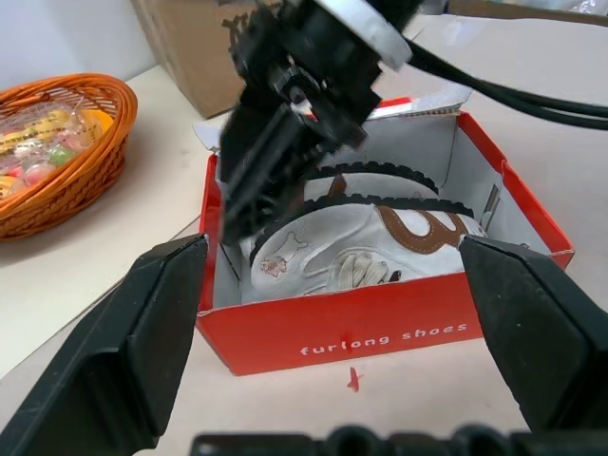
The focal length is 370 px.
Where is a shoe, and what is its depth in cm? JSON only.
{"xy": [347, 242], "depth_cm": 22.0}
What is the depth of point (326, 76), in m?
0.152
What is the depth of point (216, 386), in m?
0.239
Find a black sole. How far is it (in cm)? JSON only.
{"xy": [311, 206], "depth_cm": 23.4}
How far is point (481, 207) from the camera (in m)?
0.256
